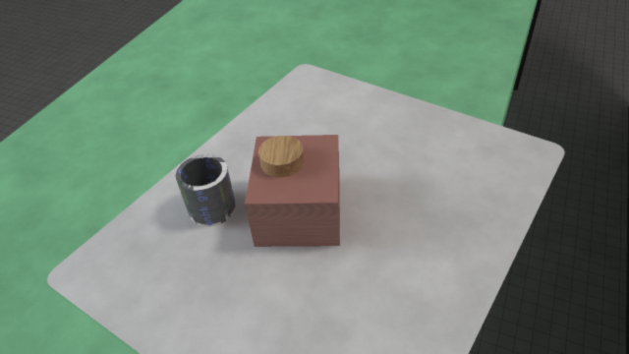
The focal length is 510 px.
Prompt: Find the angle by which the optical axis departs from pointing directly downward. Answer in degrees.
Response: 46

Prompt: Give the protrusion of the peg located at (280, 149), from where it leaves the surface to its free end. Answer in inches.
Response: 0.6

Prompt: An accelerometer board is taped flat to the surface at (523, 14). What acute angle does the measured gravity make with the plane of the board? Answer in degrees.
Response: 90

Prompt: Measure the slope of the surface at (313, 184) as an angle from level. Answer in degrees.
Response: 0

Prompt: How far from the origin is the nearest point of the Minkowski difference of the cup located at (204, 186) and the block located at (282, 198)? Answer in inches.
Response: 1.0

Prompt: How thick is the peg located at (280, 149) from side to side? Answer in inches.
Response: 1.6

